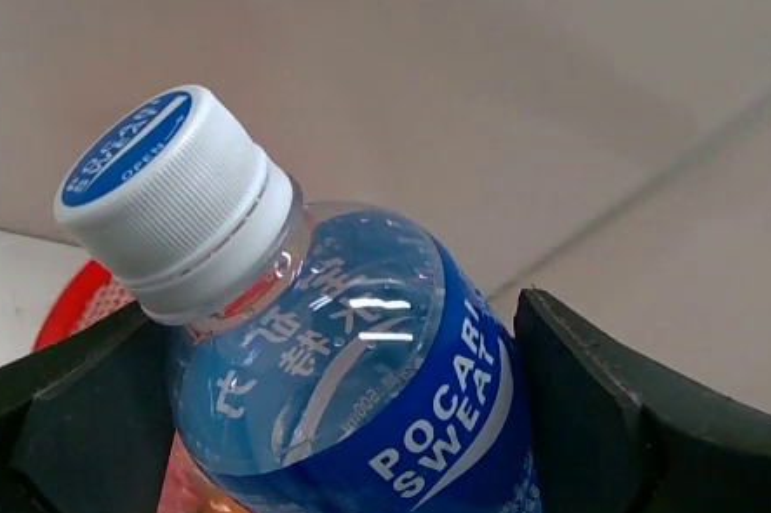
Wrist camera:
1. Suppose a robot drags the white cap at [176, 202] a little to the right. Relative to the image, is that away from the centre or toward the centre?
Toward the centre
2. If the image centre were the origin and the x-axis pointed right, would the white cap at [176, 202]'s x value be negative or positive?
Negative
